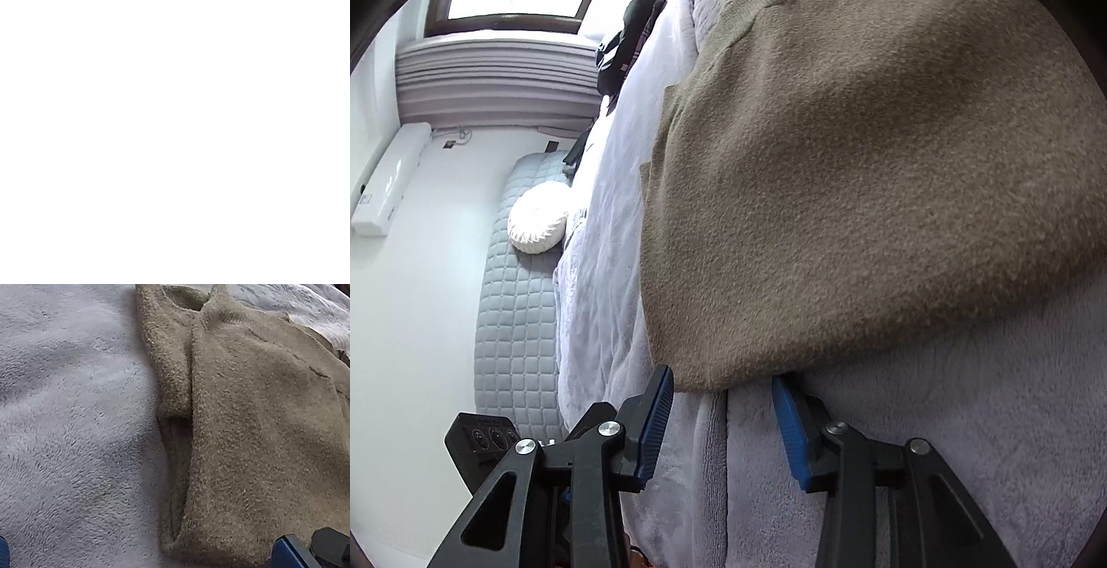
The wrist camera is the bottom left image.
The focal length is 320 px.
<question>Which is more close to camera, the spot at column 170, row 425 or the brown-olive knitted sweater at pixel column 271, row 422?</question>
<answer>That's the spot at column 170, row 425.</answer>
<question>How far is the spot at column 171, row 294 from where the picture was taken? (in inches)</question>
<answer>Estimated at 11 inches.</answer>
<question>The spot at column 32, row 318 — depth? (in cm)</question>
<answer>That's 18 centimeters.</answer>
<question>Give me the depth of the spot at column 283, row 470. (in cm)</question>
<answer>Close to 21 centimeters.</answer>
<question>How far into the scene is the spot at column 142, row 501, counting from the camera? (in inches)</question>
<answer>6 inches or so.</answer>
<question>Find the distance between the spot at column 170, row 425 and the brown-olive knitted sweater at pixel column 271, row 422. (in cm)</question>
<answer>Roughly 8 centimeters in a straight line.</answer>
